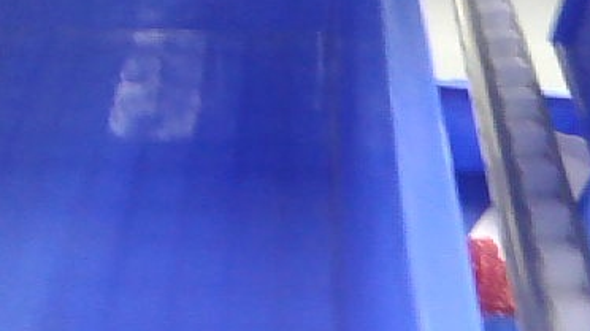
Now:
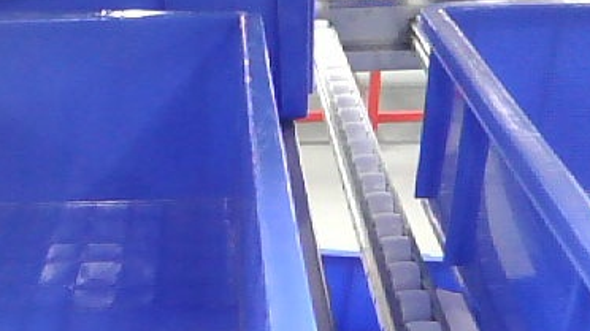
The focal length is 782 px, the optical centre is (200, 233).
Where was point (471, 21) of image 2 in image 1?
out of view
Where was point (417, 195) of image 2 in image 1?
[553, 41]
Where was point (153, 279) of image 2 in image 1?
[235, 134]
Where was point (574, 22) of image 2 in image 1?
out of view
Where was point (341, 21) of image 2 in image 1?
out of view
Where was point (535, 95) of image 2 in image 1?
out of view
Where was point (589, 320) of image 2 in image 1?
out of view
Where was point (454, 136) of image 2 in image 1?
out of view
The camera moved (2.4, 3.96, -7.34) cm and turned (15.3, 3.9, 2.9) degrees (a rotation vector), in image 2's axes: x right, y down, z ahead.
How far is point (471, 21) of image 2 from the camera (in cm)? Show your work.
Same point in image 1: out of view, so can't triangulate
Estimated depth ≈ 61.4 cm
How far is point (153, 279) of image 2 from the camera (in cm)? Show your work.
Same point in image 1: (235, 134)
Lens distortion: small
With the camera's turn undone = (235, 134) rotated by (-15.3, -3.9, -2.9) degrees = (182, 344)
Disparity in y = 344 - 279 = 65 px
Pixels from centre = 344 - 233 = 111 px
Depth = (focal length * move down - pixels from centre * move ahead) / disparity = (782 * 3.96 - 111 * (-7.34)) / 65 = (3096.72 - (-814.74)) / 65 = 3911.46 / 65 = 60.2 cm
